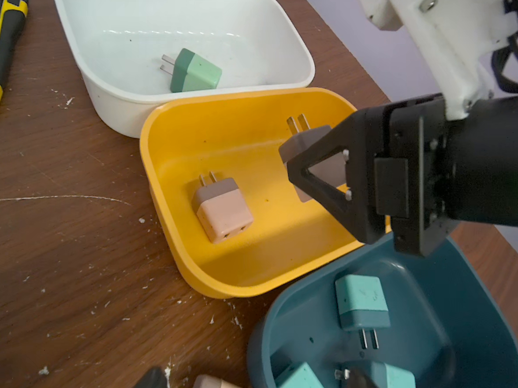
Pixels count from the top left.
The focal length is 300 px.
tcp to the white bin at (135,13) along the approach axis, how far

326 millimeters

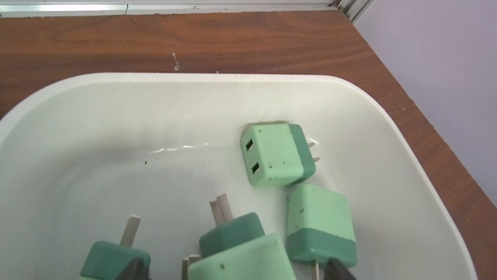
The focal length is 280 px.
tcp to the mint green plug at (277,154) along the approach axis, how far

99 millimeters

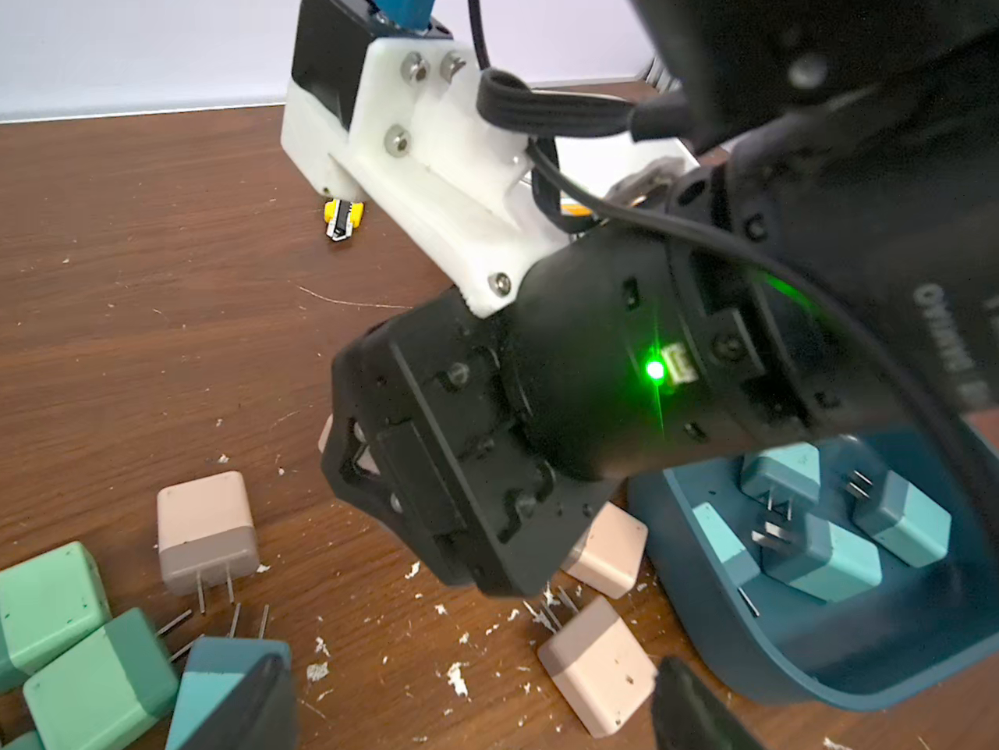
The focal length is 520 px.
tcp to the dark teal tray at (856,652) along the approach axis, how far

137 millimeters

